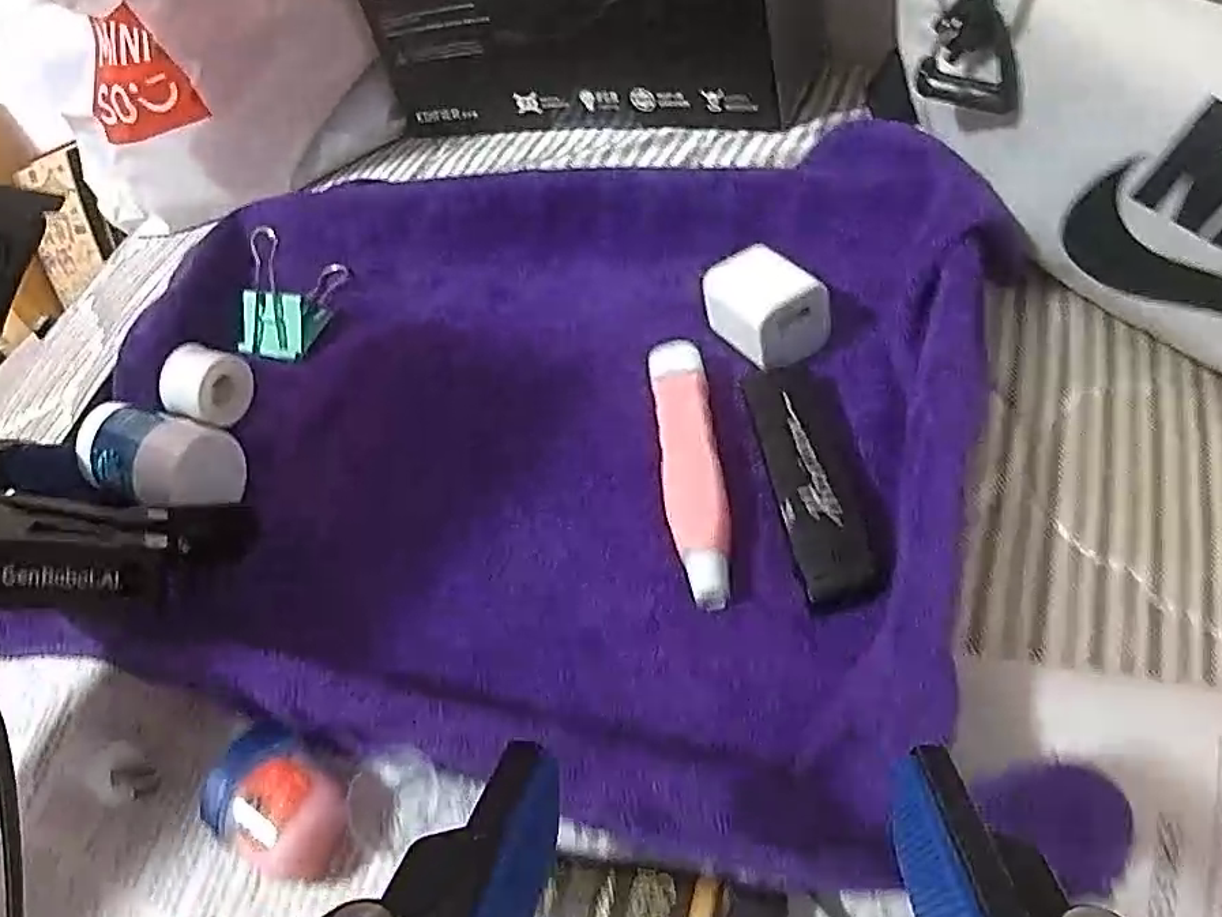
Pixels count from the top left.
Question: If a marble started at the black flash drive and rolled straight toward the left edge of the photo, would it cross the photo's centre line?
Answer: Yes

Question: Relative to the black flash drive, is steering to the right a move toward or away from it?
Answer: Toward

